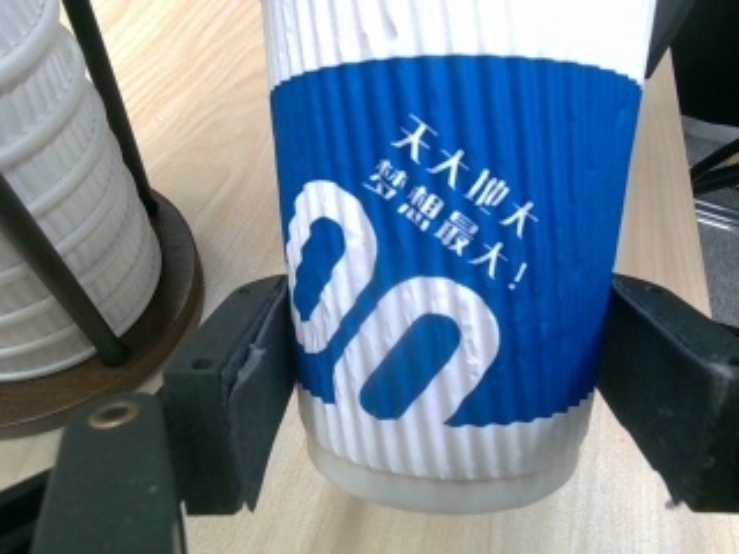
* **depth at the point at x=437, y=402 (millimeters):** 67
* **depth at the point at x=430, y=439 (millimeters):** 69
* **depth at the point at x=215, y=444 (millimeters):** 66
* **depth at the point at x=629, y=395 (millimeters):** 76
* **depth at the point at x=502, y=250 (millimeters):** 60
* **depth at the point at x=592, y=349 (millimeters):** 71
